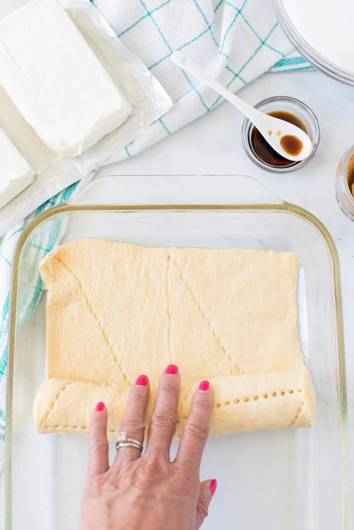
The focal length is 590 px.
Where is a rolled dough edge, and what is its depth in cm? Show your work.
Pixel: (226, 408)
Edges: (33, 408), (315, 400)
Apparent size = √((315 − 33)² + (408 − 400)²) = 282 px
Real size ≈ 20.5 cm
Depth = focal length × real size ÷ apparent size = 590 × 20.5 ÷ 282 = 42.9 cm
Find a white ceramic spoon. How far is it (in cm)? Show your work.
Pixel: (253, 115)
Edges: (172, 54), (309, 155)
Apparent size = √((309 − 172)² + (155 − 54)²) = 170 px
Real size ≈ 13.3 cm
Depth = focal length × real size ÷ apparent size = 590 × 13.3 ÷ 170 = 46.2 cm
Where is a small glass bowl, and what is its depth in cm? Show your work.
Pixel: (292, 109)
Edges: (252, 161), (306, 105)
Apparent size = √((306 − 252)² + (161 − 105)²) = 78 px
Real size ≈ 6.2 cm
Depth = focal length × real size ÷ apparent size = 590 × 6.2 ÷ 78 = 46.9 cm
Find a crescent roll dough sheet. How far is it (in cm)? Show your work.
Pixel: (171, 327)
Edges: (46, 325), (298, 344)
Apparent size = √((298 − 46)² + (344 − 325)²) = 253 px
Real size ≈ 19.3 cm
Depth = focal length × real size ÷ apparent size = 590 × 19.3 ÷ 253 = 45.0 cm
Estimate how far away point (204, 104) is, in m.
0.48
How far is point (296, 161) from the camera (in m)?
0.47
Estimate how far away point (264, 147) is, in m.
0.48
